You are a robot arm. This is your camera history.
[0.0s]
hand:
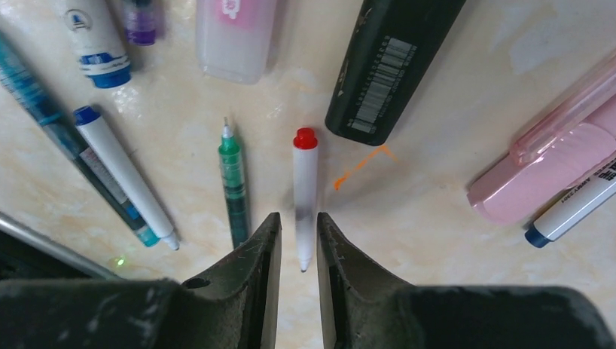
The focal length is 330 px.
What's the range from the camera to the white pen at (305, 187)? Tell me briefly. Maybe 13.7 cm.
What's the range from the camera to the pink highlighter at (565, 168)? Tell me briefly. Around 11.5 cm.
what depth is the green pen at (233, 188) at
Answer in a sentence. Its depth is about 14.2 cm.
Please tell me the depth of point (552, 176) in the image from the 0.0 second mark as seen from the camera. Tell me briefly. 11.7 cm.
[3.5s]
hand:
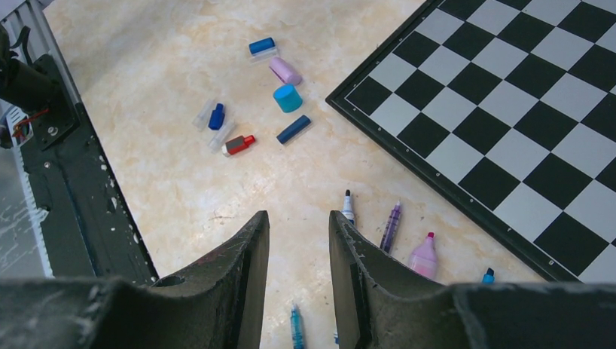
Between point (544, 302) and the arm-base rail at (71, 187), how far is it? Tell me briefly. 54.0 cm or so.
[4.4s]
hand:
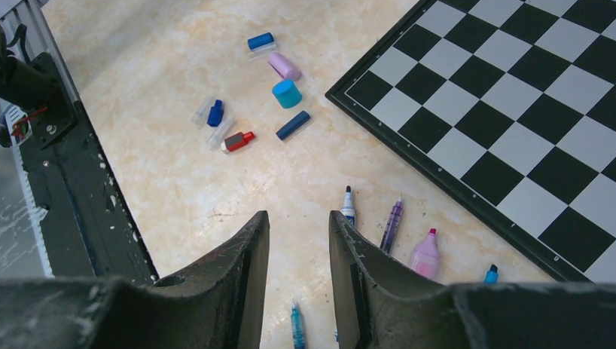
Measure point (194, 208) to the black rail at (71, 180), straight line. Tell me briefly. approx 21.0 cm
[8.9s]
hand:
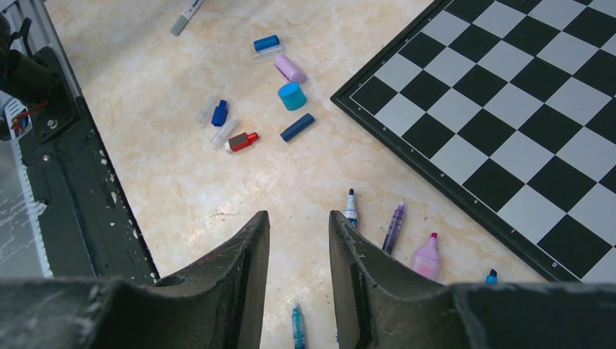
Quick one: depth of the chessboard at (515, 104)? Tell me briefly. Close to 29.5 cm.
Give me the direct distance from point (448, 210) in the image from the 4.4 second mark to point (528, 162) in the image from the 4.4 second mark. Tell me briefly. Straight line: 7.5 cm.
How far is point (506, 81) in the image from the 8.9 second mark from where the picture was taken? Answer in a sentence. It's about 30.5 cm away.
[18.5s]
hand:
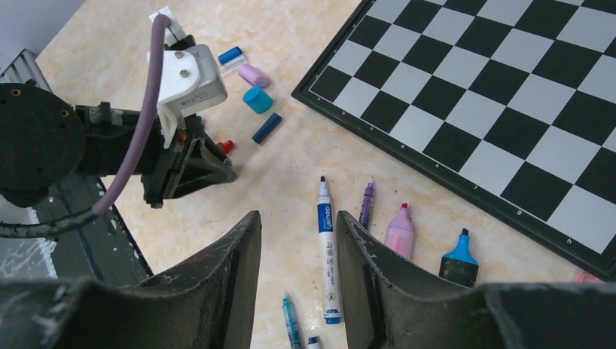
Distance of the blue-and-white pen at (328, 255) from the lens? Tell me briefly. Somewhere near 30.1 cm.
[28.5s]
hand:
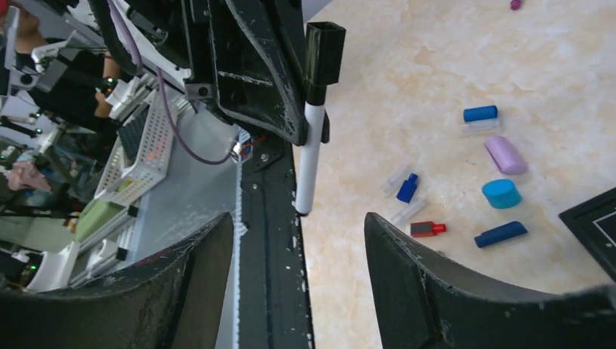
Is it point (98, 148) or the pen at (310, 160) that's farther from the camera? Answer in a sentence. That would be point (98, 148).
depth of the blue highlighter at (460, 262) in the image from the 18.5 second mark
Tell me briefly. Roughly 25.7 cm from the viewpoint.
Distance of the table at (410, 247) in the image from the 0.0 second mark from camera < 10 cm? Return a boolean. false
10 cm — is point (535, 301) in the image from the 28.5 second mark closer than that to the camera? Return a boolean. true
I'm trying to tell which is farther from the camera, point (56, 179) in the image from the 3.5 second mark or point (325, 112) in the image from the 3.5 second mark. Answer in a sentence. I think point (56, 179) in the image from the 3.5 second mark.
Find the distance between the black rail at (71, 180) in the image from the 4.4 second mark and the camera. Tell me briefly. 44.5 cm or so.
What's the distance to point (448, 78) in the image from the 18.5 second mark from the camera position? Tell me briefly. Roughly 30.2 cm from the viewpoint.
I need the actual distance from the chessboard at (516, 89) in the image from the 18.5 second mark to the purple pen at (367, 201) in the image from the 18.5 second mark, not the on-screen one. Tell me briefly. Roughly 16.0 cm in a straight line.
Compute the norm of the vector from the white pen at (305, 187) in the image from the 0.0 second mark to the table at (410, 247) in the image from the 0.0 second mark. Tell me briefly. Estimated: 6.8 cm.
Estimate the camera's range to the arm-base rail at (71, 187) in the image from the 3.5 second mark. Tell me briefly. Approximately 44.4 cm.
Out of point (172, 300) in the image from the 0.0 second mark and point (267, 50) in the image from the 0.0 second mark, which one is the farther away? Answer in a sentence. I'd go with point (267, 50) in the image from the 0.0 second mark.
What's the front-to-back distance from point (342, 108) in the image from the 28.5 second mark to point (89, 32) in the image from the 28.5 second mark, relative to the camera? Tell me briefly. Close to 21.3 cm.
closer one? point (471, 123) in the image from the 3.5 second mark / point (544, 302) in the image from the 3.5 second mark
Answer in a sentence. That would be point (544, 302) in the image from the 3.5 second mark.
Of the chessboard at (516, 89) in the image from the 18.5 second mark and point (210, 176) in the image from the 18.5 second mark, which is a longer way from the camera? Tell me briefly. Farther: point (210, 176) in the image from the 18.5 second mark
